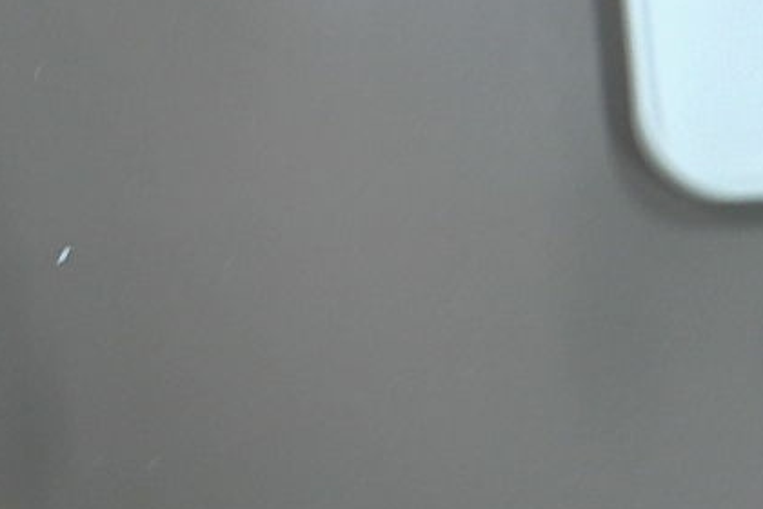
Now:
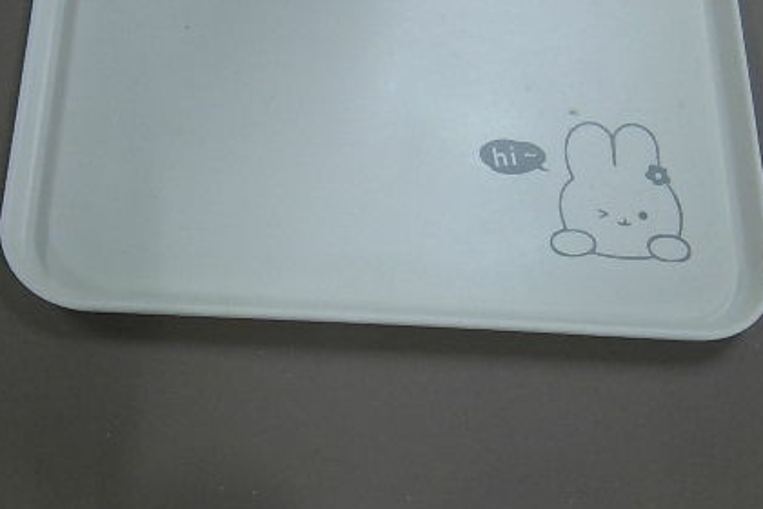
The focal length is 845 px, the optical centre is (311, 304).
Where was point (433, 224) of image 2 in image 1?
out of view
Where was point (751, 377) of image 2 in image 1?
out of view
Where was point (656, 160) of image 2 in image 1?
out of view
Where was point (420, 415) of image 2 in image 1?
out of view
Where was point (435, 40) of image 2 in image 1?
out of view
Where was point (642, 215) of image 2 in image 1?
out of view
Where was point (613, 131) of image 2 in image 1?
out of view
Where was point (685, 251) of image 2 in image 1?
out of view
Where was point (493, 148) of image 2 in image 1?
out of view
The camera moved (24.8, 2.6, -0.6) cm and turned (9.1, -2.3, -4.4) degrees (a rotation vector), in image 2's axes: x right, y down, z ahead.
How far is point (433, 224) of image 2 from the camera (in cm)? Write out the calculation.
Same point in image 1: out of view, so can't triangulate
Depth: about 34.7 cm
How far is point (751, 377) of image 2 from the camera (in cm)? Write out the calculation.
Same point in image 1: out of view, so can't triangulate
Depth: about 34.1 cm
